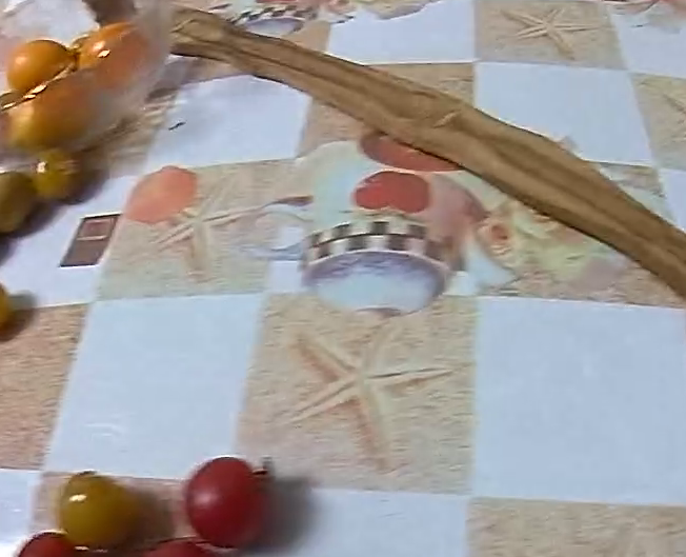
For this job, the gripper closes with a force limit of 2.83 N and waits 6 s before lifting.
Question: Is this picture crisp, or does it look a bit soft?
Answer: It looks somewhat soft and grainy, with fine details smeared.

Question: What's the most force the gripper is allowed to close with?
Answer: 2.83 N

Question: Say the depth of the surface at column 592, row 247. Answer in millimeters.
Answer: 199 mm

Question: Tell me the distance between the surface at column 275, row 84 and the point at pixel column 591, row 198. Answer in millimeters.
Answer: 146 mm

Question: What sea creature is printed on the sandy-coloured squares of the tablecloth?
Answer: A starfish

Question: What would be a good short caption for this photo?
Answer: Small round fruits and a long brown object on a patterned tablecloth

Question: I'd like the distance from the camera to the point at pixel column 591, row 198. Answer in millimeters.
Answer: 199 mm

